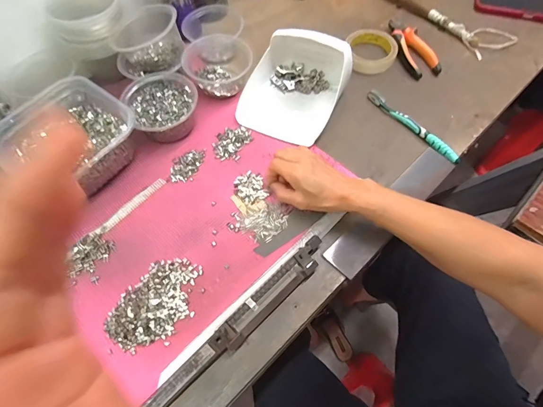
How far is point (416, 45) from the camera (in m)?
0.579
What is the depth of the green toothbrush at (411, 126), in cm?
51.0
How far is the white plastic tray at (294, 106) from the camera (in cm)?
51.5
